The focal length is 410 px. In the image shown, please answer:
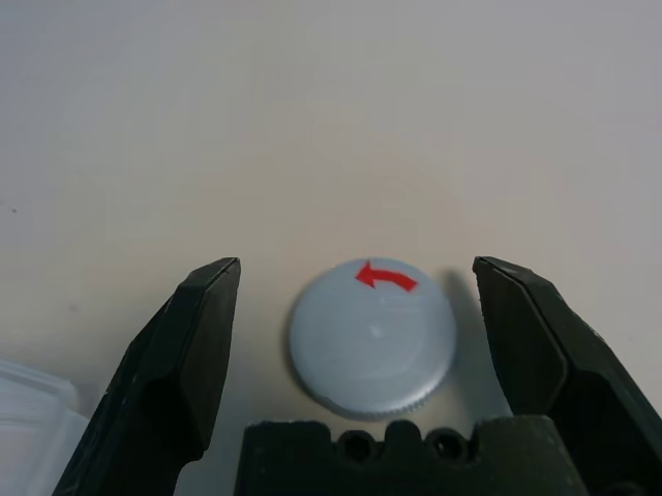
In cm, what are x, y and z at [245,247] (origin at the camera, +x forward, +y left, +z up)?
(15.2, 3.0, 0.0)

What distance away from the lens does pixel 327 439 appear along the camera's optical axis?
0.197 ft

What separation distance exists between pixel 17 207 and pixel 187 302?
149 millimetres

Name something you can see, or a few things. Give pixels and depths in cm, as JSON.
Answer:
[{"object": "round grey cap", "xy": [372, 336], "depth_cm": 12.5}]

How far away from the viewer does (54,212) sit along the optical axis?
0.589 ft

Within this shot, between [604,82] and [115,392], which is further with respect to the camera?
[604,82]

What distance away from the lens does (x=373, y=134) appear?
0.570ft

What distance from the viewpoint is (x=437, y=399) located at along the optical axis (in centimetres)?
12.1

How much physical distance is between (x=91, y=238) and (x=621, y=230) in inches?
7.75

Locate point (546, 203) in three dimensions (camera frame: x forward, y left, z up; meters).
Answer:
(0.142, -0.078, 0.015)

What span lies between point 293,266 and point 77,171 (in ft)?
0.414

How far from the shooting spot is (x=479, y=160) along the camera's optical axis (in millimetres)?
157

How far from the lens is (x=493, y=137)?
0.532 ft

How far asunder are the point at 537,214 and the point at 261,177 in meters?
0.106

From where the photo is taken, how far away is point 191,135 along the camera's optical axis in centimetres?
19.3

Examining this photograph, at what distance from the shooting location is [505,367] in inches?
4.03

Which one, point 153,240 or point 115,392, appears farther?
point 153,240

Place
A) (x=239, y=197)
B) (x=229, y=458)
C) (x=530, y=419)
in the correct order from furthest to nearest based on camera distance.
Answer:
(x=239, y=197)
(x=229, y=458)
(x=530, y=419)
